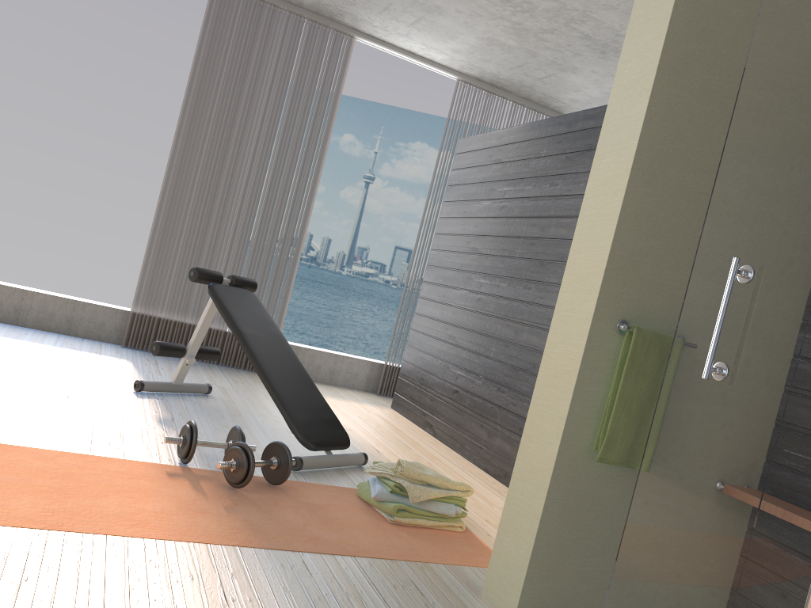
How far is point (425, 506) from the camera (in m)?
2.927
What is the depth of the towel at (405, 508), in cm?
294.3
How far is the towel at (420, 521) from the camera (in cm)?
294.4
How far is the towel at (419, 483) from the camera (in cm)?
295.7
